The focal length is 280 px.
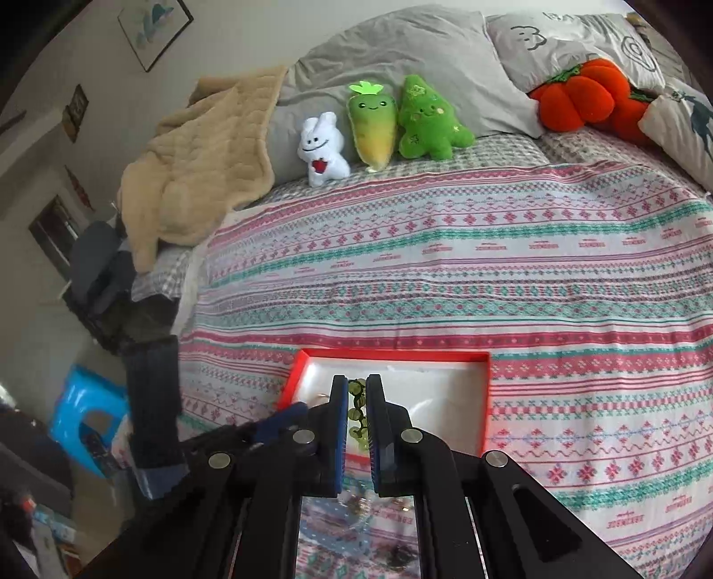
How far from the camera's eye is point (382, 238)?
400 millimetres

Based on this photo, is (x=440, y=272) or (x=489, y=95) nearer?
(x=440, y=272)

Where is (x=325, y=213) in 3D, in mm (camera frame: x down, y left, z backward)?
(-178, 57, -469)

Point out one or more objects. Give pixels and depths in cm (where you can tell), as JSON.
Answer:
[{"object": "red pumpkin cushion", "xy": [588, 98]}, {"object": "green bead bracelet", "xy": [357, 414]}, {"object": "beige blanket", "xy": [195, 165], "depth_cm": 75.0}, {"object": "blue stool", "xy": [80, 412]}]

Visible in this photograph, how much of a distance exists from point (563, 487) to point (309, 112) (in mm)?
859

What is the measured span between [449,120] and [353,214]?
12.25 inches

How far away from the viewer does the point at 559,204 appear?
0.931 ft

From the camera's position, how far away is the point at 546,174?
12.20 inches

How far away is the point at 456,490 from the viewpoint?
53mm

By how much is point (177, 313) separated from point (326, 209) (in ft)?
1.777

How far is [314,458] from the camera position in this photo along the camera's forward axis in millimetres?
71

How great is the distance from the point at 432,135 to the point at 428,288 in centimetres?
39.0

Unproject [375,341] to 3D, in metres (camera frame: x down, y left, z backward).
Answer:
(0.032, -0.020, -0.303)

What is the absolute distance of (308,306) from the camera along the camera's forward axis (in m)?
0.365

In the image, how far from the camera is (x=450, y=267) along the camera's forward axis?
1.067ft

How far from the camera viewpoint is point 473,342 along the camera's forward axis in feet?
0.827

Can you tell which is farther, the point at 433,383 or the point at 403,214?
the point at 403,214
